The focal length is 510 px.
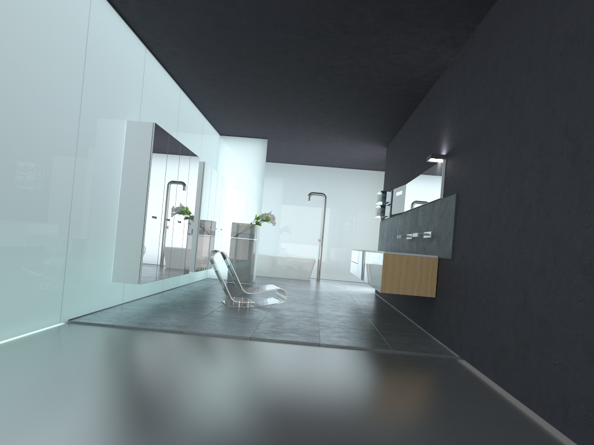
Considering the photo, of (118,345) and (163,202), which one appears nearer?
(118,345)

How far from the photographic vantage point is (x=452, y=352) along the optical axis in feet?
19.4

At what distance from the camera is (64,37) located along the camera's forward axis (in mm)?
5211

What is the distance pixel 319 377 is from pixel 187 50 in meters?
5.41

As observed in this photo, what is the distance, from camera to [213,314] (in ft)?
23.7

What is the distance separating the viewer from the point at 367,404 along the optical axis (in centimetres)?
367

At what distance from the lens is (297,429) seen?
120 inches

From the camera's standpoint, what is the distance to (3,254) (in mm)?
4485

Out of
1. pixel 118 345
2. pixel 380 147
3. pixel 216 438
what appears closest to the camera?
pixel 216 438

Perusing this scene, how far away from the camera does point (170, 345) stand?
5043 mm

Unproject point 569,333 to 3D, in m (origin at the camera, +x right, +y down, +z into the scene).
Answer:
(1.76, 0.64, 3.32)

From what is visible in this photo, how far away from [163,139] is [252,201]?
6062mm

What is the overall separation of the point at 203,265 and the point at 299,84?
14.4 ft

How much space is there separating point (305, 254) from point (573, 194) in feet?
45.7

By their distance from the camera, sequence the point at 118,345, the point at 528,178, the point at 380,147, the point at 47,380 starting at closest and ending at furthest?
the point at 47,380, the point at 528,178, the point at 118,345, the point at 380,147

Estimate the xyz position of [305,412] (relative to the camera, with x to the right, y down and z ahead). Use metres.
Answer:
(0.06, 1.17, 3.37)

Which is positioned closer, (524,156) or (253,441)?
(253,441)

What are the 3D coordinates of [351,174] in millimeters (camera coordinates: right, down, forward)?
(1836, -1998, 17226)

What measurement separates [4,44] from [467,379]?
4931 mm

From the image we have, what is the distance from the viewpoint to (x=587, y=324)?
122 inches

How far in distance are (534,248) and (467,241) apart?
1723mm

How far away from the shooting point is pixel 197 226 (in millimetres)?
10239

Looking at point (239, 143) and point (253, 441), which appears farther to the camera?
point (239, 143)
